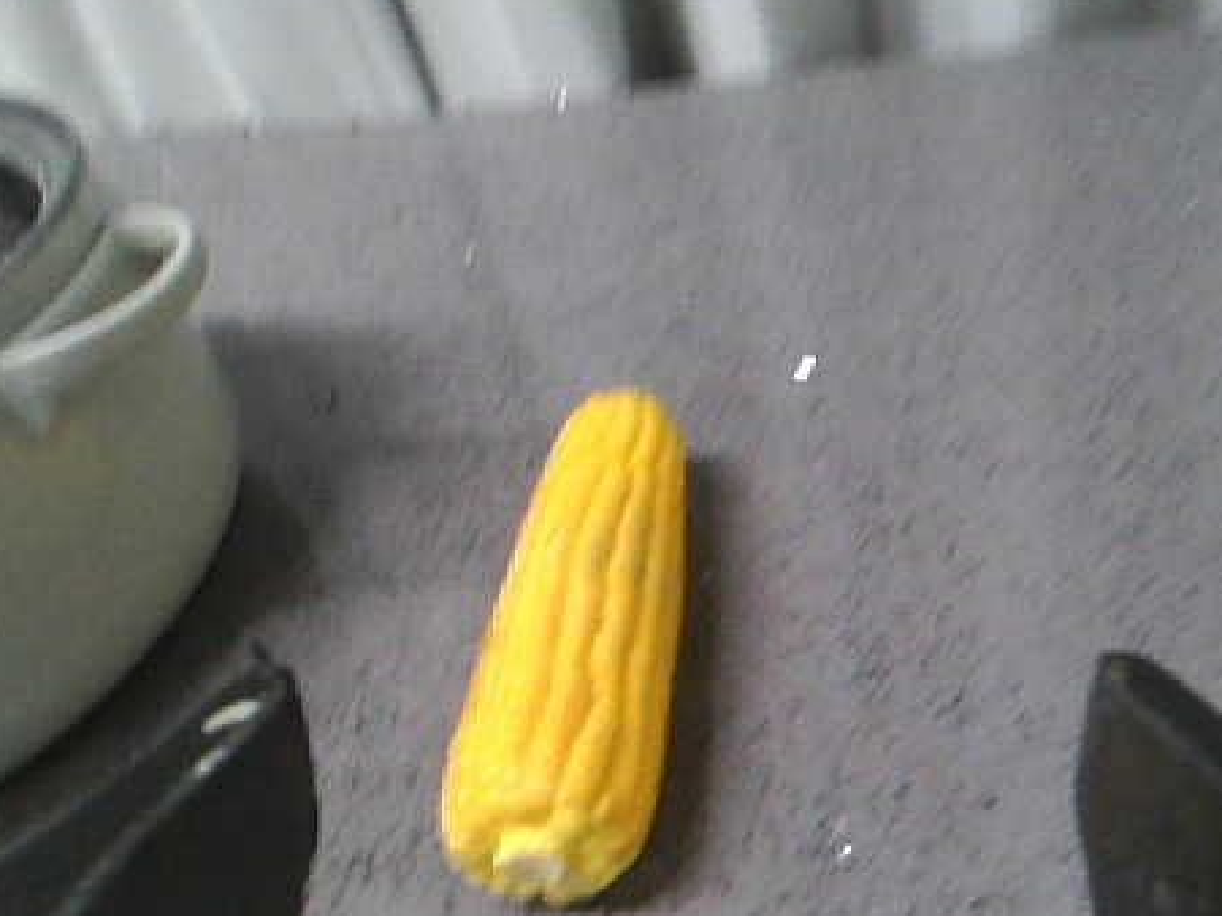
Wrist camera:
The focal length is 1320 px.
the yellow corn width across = 1.8 inches
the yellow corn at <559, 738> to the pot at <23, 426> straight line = 6.3 inches
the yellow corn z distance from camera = 11.6 inches
